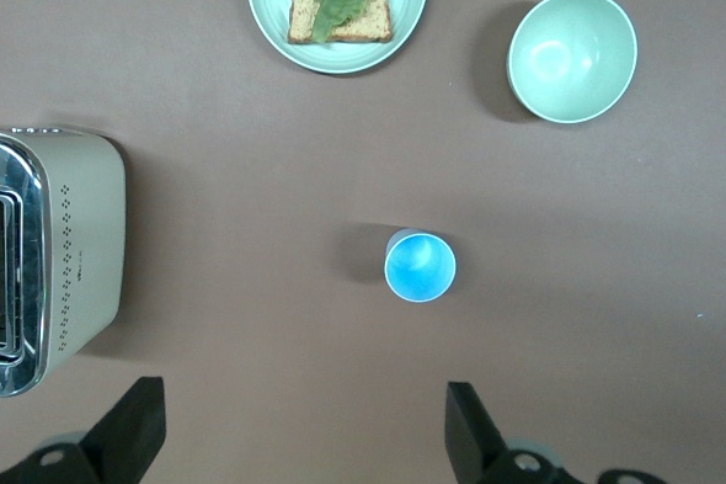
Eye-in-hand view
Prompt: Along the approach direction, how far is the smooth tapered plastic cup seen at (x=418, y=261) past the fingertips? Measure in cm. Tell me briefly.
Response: Still 42.0cm.

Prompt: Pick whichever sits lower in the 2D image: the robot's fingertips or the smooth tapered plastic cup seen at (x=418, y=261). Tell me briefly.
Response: In the 2D image, the robot's fingertips appear lower than the smooth tapered plastic cup seen at (x=418, y=261).

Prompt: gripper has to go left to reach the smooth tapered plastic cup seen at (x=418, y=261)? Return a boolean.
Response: false

